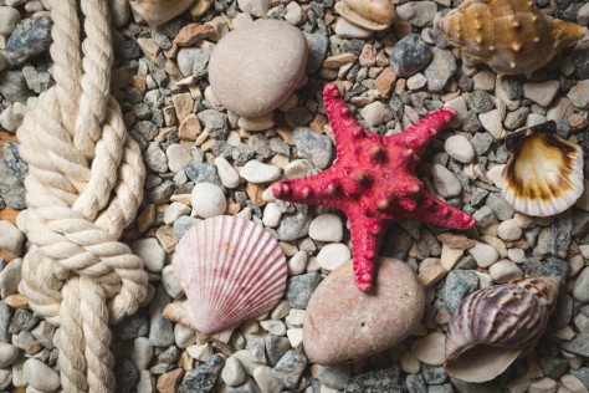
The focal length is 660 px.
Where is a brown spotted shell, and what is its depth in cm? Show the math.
Location: (497, 326)
Edge pixels: (446, 371), (559, 277)
Apparent size = √((559 − 446)² + (371 − 277)²) = 147 px
Actual size ≈ 6.3 cm
Depth = focal length × actual size ÷ apparent size = 660 × 6.3 ÷ 147 = 28.3 cm
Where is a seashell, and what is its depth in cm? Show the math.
Location: (229, 271)
Edge pixels: (214, 332), (241, 219)
Apparent size = √((241 − 214)² + (332 − 219)²) = 116 px
Actual size ≈ 5.4 cm
Depth = focal length × actual size ÷ apparent size = 660 × 5.4 ÷ 116 = 30.7 cm
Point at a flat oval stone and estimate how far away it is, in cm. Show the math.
Location: (362, 314)
Edge pixels: (303, 343), (420, 285)
Apparent size = √((420 − 303)² + (343 − 285)²) = 131 px
Actual size ≈ 5.7 cm
Depth = focal length × actual size ÷ apparent size = 660 × 5.7 ÷ 131 = 28.7 cm
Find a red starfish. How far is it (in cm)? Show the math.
Location: (374, 183)
Edge pixels: (334, 83), (372, 285)
Apparent size = √((372 − 334)² + (285 − 83)²) = 206 px
Actual size ≈ 9.0 cm
Depth = focal length × actual size ÷ apparent size = 660 × 9.0 ÷ 206 = 28.8 cm
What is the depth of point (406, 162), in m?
0.287
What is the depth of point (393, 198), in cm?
28.5
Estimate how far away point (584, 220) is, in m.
0.301
